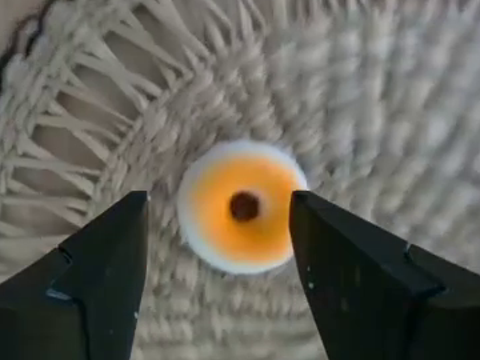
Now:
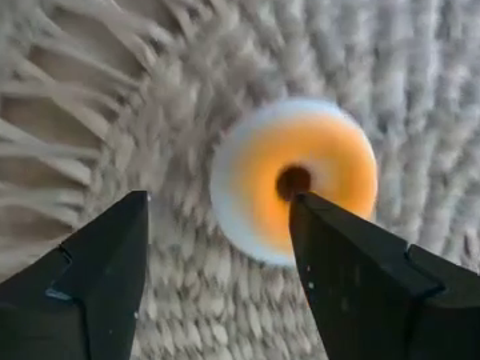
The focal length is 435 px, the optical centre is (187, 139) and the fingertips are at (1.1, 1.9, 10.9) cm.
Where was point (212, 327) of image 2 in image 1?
[180, 323]
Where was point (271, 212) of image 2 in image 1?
[226, 230]
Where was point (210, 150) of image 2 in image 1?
[181, 177]
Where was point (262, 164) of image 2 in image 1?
[218, 190]
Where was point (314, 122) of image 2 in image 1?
[260, 160]
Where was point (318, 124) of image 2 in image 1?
[263, 162]
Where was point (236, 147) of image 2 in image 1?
[197, 175]
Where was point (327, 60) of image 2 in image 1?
[283, 113]
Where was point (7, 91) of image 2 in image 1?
[39, 122]
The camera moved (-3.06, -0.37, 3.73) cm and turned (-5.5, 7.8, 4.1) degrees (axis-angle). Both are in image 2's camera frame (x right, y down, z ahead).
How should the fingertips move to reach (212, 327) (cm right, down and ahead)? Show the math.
Same point in image 1: (180, 323)
Lens distortion: small
Without the rotation = (180, 323) rotated by (5.5, -7.8, -4.1) degrees = (133, 279)
Shift in x = 133 - 212 = -79 px
Pixels from centre = 133 - 187 = -54 px
Depth = (focal length * move right - pixels from centre * move ahead) / shift = (435 * (-3.06) - (-54) * 3.73) / (-79) = (-1331.1 - (-201.42)) / (-79) = -1129.68 / (-79) = 14.3 cm
Right of the camera = (x - centre x) * depth / focal length = (212 - 187) * 14.3 / 435 = 0.8 cm
Down from the camera = (y - centre y) * depth / focal length = (327 - 139) * 14.3 / 435 = 6.2 cm
From the fingertips = (right, down, depth) - fingertips = (0.8, 6.2, 14.3) - (1.1, 1.9, 10.9) = (-0.3, 4.3, 3.4) cm
Is that point where the fingertips would close? no
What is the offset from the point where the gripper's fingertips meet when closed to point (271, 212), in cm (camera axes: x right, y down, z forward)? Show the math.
Same point in image 1: (226, 230)
Lens distortion: small
Without the rotation = (226, 230) rotated by (5.5, -7.8, -4.1) degrees = (171, 186)
Shift in x = 171 - 271 = -100 px
Pixels from centre = 171 - 187 = -16 px
Depth = (focal length * move right - pixels from centre * move ahead) / shift = (435 * (-3.06) - (-16) * 3.73) / (-100) = (-1331.1 - (-59.68)) / (-100) = -1271.42 / (-100) = 12.7 cm
Right of the camera = (x - centre x) * depth / focal length = (271 - 187) * 12.7 / 435 = 2.5 cm
Down from the camera = (y - centre y) * depth / focal length = (212 - 139) * 12.7 / 435 = 2.1 cm
From the fingertips = (right, down, depth) - fingertips = (2.5, 2.1, 12.7) - (1.1, 1.9, 10.9) = (1.4, 0.2, 1.8) cm
Is that point where the fingertips would close? no
